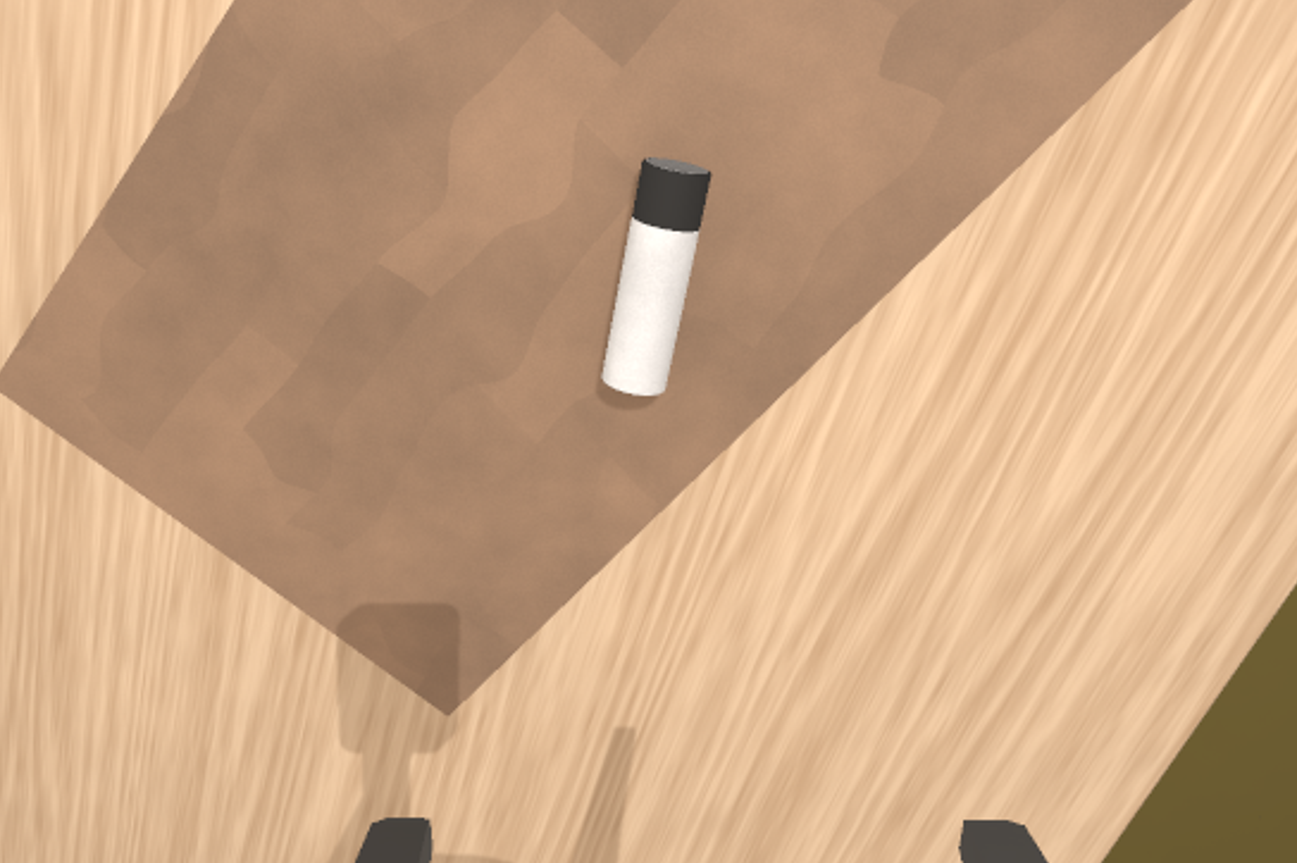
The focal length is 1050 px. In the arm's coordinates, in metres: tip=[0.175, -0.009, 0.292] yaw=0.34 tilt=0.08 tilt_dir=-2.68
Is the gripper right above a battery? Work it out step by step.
Battery: at (654, 275)
Where the gripper would land: (702, 306)
Offset right in the picture ~ -0.015 m
Offset up in the picture ~ 0.015 m
Picture right, in the arm's axes = (cos(yaw), sin(yaw)) = (cos(0.34), sin(0.34)) = (0.943, 0.333)
Picture up, in the arm's axes = (-sin(yaw), cos(yaw)) = (-0.333, 0.943)
Move = offset right * picture right + offset up * picture up = -0.015 * (0.943, 0.333) + 0.015 * (-0.333, 0.943) = (-0.019, 0.009) m
New position = tip + move = (0.175, -0.009) + (-0.019, 0.009) = (0.156, 0.000) m
Length of the move = sqrt((-0.019)**2 + 0.009**2) = 0.021 m
Lined up (within 0.02 m)? 0.021 >= 0.02, so no
